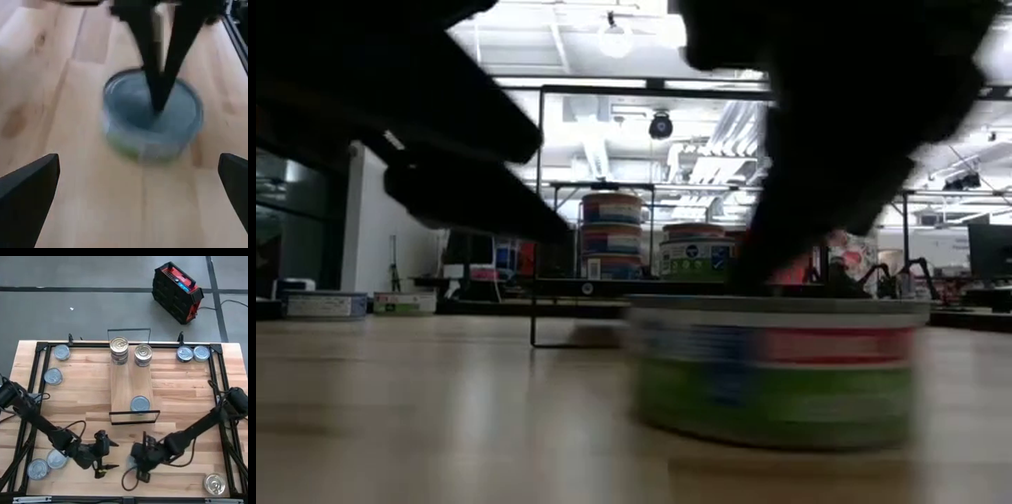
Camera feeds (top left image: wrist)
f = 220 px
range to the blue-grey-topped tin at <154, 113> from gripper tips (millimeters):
78
